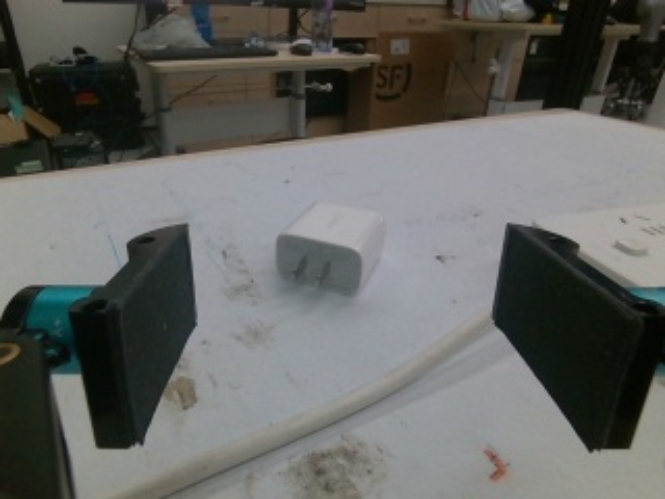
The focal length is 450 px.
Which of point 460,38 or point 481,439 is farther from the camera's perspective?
point 460,38

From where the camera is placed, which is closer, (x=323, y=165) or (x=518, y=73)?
(x=323, y=165)

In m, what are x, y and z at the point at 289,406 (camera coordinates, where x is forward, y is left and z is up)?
(0.164, 0.016, -0.057)

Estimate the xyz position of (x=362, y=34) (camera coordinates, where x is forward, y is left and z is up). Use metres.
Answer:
(2.695, -0.177, 1.288)

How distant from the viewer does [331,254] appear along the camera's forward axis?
220 mm

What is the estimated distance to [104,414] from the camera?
2.79 inches

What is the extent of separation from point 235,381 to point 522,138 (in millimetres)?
470

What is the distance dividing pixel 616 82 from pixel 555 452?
3492mm

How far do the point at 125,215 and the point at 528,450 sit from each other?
0.267m

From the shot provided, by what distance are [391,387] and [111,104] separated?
2.700 m

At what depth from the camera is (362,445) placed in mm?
152

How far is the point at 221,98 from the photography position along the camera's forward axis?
7.528 feet

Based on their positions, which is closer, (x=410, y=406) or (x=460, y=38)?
(x=410, y=406)

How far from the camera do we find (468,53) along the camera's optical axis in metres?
2.827

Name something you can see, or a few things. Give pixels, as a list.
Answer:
- cord (354, 400)

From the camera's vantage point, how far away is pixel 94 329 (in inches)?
2.65

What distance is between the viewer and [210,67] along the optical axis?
1305 millimetres

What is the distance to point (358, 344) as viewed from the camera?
19.8 cm
